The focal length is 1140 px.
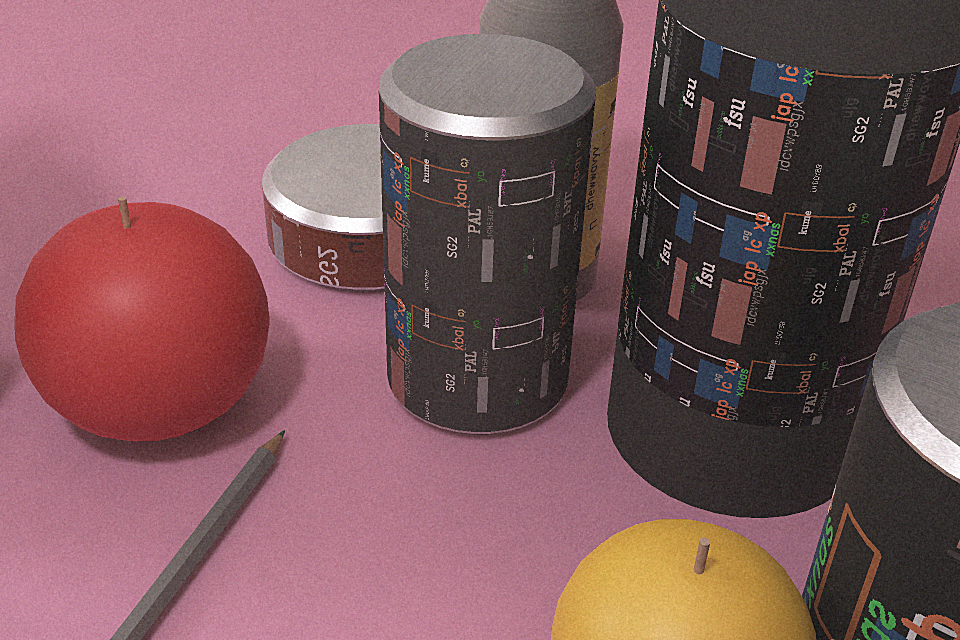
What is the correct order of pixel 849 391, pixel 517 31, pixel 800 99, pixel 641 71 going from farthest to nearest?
pixel 641 71
pixel 517 31
pixel 849 391
pixel 800 99

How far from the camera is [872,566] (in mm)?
267

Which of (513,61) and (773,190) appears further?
(513,61)

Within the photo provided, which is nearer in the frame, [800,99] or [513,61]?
[800,99]

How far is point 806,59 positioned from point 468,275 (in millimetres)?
122

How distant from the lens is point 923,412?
24.6 centimetres

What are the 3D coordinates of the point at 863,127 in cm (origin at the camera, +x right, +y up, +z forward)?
(9.5, 4.8, 28.4)

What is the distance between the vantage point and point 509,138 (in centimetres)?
32.3

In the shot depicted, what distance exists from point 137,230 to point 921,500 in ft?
0.788

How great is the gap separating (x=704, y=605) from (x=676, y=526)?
2.7 centimetres

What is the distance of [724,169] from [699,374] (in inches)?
2.72

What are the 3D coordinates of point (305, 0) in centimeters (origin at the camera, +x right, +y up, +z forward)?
(-10.7, 19.5, 70.0)

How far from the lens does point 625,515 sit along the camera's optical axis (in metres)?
0.369

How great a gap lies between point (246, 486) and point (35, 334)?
0.262 feet

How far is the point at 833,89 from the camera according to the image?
278 millimetres

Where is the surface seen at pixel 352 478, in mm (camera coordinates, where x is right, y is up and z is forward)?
(-42, -52, 379)

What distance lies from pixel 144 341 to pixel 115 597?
2.99 inches

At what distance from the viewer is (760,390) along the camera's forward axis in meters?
0.337

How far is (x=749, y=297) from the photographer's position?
1.049 feet

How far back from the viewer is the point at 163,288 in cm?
34.7

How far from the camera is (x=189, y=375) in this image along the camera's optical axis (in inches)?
13.89

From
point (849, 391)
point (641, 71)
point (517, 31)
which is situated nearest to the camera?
point (849, 391)

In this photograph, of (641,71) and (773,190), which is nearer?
(773,190)
